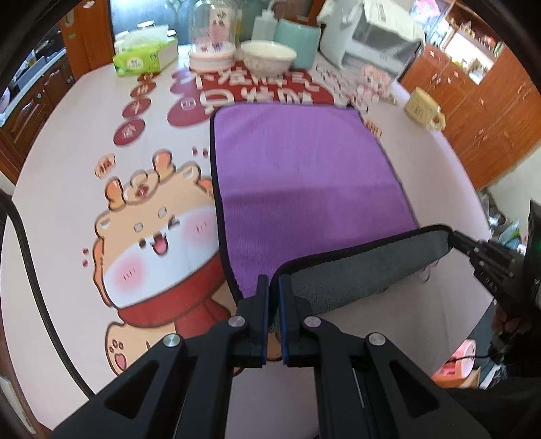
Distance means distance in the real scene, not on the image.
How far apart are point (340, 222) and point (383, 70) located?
583 millimetres

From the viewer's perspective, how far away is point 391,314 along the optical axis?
21.4cm

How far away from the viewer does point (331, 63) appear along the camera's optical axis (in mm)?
455

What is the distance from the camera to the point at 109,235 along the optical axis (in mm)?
186

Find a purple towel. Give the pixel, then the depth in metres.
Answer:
[298,162], 0.263 metres

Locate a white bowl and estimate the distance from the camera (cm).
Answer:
[269, 57], 28.2 cm

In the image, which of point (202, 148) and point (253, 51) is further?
point (253, 51)

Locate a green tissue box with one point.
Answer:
(145, 56)

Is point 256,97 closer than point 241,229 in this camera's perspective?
No

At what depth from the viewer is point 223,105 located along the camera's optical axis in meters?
0.289

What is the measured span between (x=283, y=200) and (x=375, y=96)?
16.54 inches

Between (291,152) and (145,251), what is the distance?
21.8 cm

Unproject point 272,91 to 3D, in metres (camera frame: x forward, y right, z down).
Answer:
(0.330, 0.005, -0.259)

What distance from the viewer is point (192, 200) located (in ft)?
0.726

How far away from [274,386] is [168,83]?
0.508 m

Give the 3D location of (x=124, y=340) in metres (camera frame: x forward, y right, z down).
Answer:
(0.151, -0.148, 0.114)

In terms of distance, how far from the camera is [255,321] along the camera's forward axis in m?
0.081

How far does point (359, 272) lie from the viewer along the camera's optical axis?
190 mm

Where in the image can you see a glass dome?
[213,37]

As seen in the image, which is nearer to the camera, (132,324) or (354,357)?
(354,357)

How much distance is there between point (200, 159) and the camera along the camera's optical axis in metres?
0.243
